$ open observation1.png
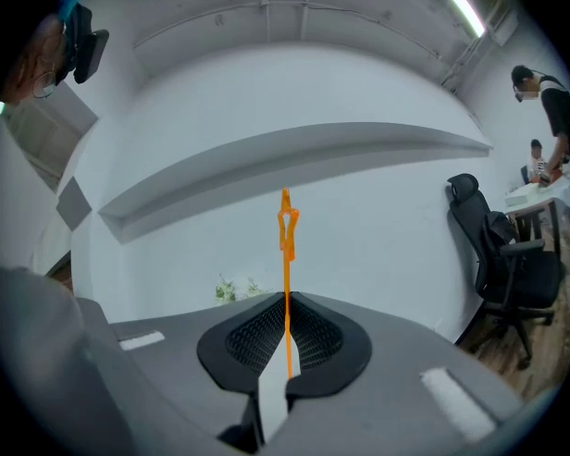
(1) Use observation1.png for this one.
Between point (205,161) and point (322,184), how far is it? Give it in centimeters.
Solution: 47.8
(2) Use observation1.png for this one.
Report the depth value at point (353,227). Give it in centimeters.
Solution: 53.5
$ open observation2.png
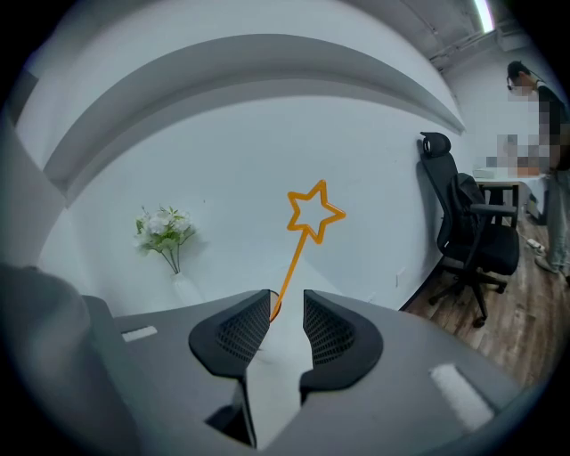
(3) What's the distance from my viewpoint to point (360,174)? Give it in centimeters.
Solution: 47.7
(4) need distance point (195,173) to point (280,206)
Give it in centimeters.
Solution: 27.5
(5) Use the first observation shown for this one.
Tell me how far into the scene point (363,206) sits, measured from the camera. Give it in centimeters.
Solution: 55.4
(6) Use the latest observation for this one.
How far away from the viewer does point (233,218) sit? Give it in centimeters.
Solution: 38.1
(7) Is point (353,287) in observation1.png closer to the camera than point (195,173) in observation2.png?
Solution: nope
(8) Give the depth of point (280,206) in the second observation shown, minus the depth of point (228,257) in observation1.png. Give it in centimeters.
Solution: -9.0
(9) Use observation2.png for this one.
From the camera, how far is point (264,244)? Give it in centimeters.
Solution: 41.3
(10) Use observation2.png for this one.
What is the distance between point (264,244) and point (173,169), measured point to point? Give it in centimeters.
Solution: 36.7
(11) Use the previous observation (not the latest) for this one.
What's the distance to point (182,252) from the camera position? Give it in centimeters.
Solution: 50.0
